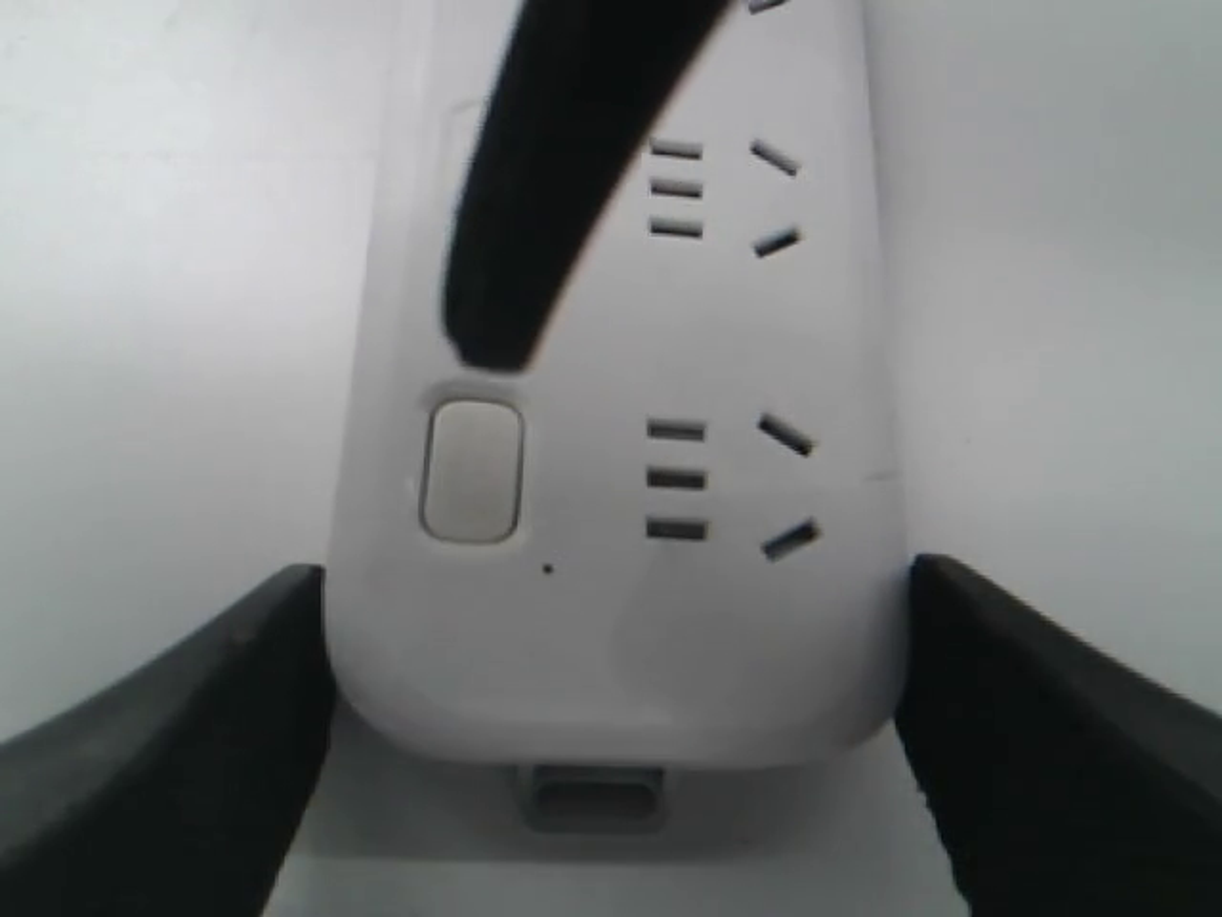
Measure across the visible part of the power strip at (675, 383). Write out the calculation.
Actual size ≈ 7.0 cm
Endpoints: (356, 383), (888, 383)
Apparent size = 888 - 356 = 532 px
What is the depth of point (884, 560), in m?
0.117
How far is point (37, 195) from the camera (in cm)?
14.7
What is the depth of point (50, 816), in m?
0.064
